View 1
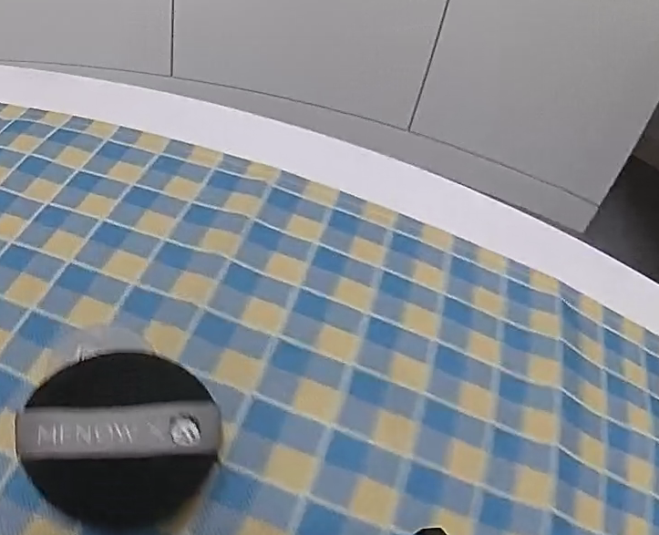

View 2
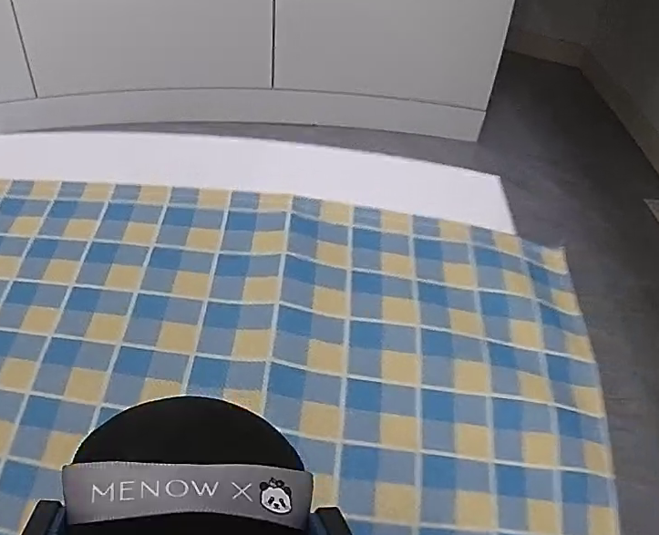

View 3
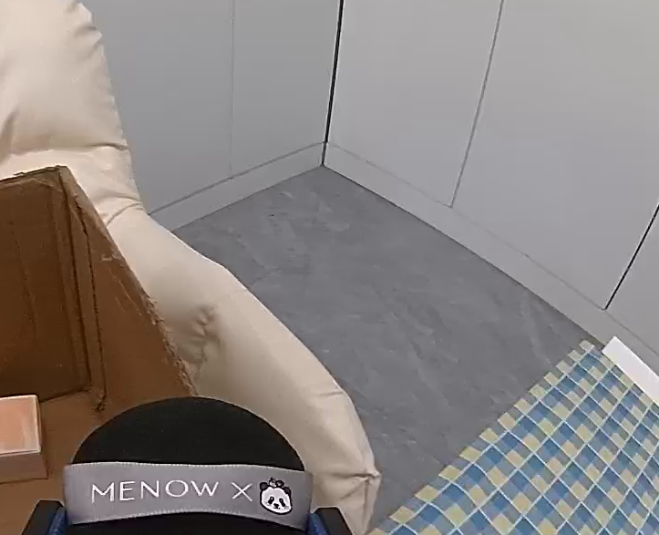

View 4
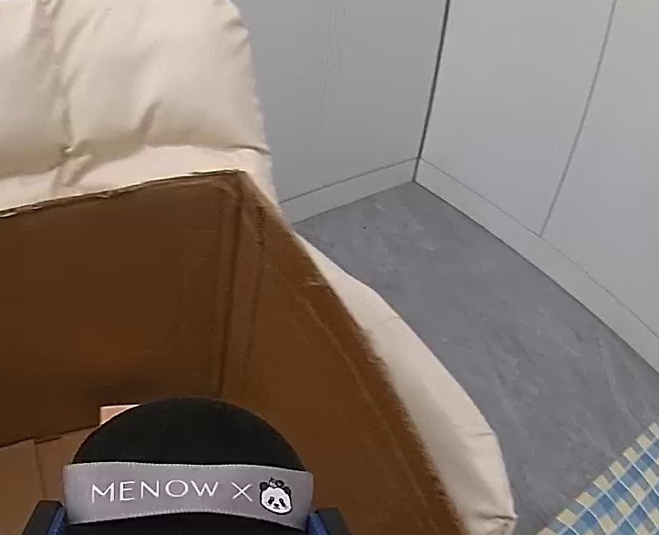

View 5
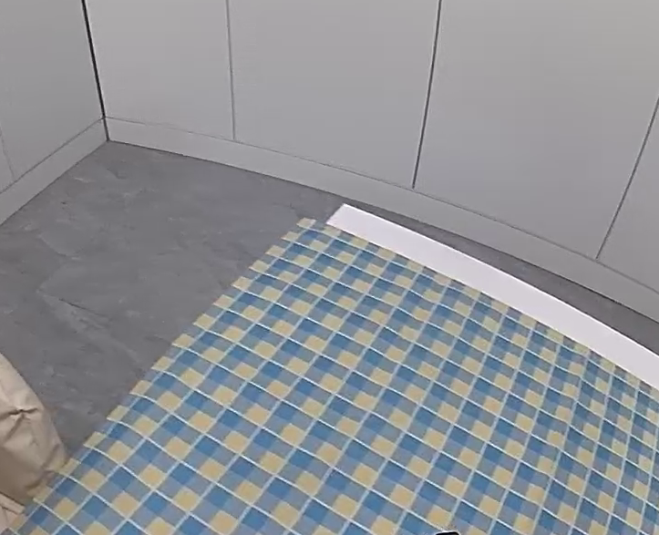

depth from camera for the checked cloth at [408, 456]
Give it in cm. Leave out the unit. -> 37.3
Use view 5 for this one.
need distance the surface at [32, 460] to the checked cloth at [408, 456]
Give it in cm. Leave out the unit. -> 25.9
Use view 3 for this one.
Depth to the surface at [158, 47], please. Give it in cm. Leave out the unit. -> 102.3
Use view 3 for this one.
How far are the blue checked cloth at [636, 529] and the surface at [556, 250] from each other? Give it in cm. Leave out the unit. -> 97.9
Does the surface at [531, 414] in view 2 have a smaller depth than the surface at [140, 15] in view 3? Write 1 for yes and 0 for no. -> 1
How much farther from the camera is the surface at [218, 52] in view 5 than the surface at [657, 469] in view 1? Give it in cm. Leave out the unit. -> 106.6
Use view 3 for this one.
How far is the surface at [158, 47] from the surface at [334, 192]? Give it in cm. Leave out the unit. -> 67.8
